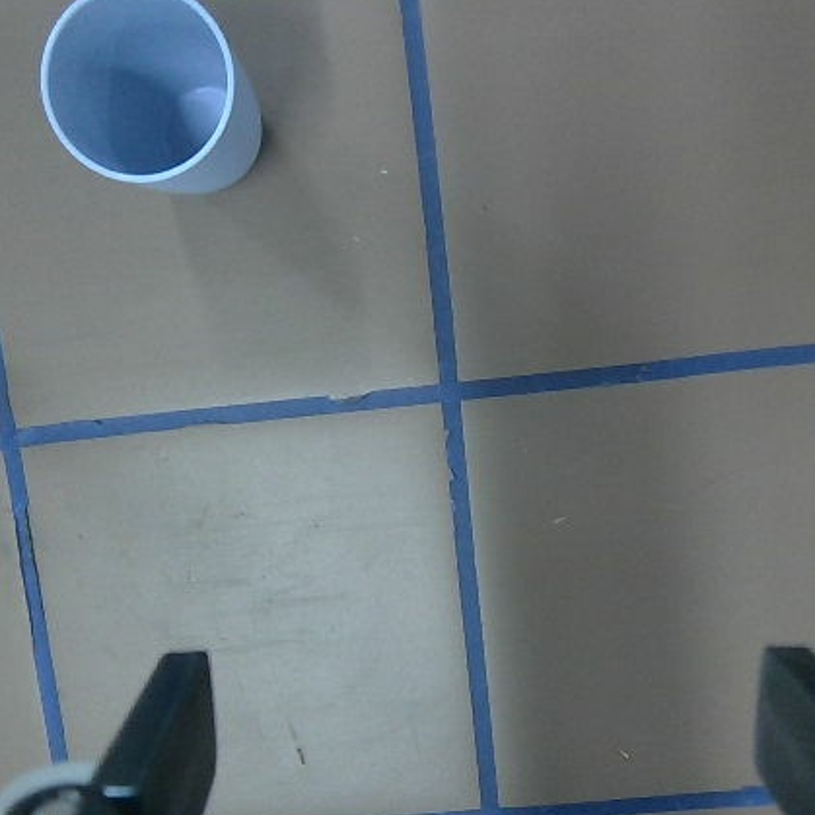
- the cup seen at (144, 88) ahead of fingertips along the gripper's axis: 0.31 m.
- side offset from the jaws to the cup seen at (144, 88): Left by 0.15 m.
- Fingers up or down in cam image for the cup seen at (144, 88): Up.
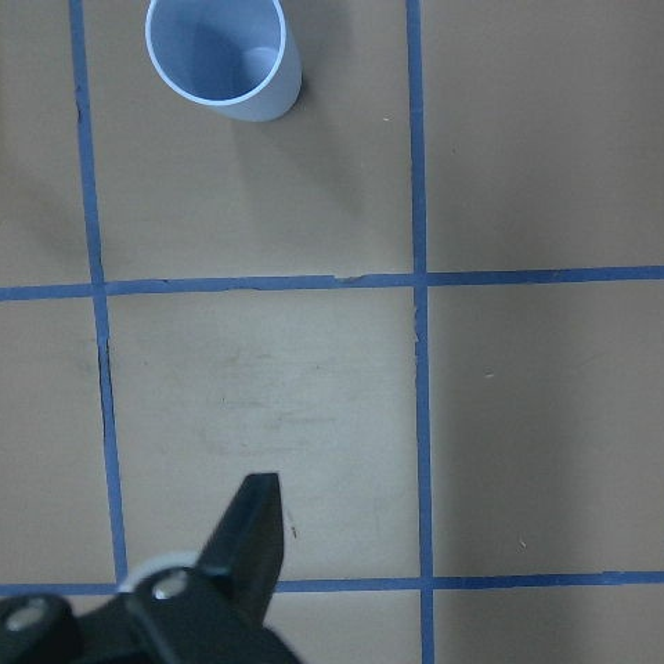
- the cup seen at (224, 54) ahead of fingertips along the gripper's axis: 0.32 m.
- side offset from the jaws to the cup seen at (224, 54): Left by 0.16 m.
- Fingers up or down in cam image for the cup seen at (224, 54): Up.
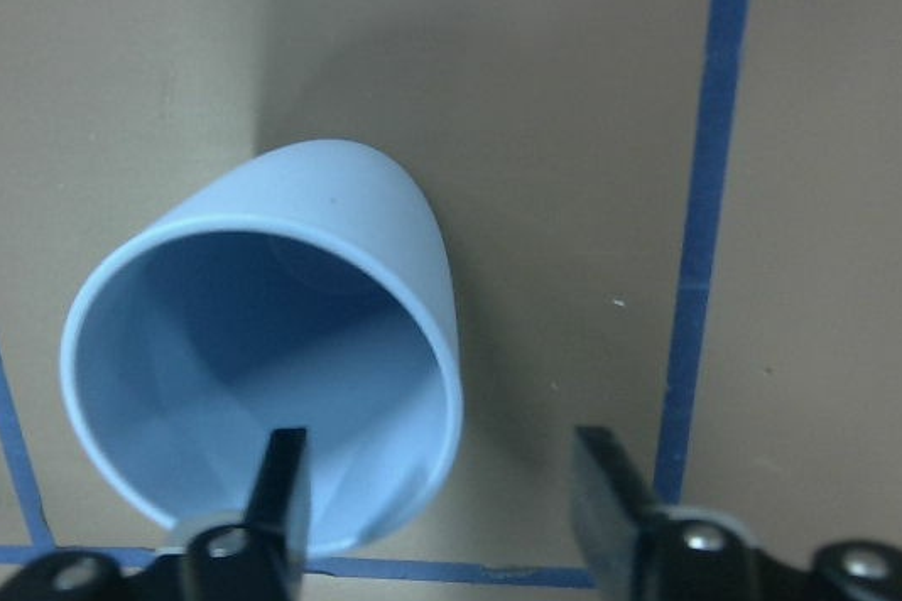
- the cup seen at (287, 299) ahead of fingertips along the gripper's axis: 0.09 m.
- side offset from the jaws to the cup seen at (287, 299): Left by 0.04 m.
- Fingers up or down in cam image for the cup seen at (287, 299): Up.
